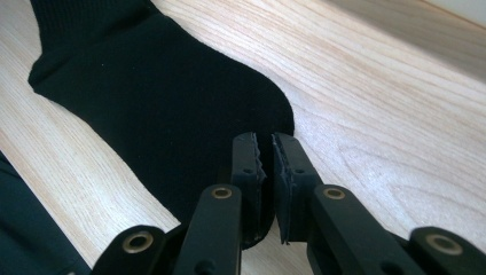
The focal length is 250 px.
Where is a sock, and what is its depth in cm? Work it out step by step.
Pixel: (167, 99)
Edges: (121, 157), (197, 41)
Span in the image = sqrt((197 - 121)^2 + (157 - 41)^2) = 139 px
Actual span ≈ 7.9 cm
Depth = focal length * actual span / span in the image = 250 * 7.9 / 139 = 14.2 cm
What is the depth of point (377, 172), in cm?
11.6
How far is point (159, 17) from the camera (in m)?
0.156
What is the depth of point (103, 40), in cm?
16.2
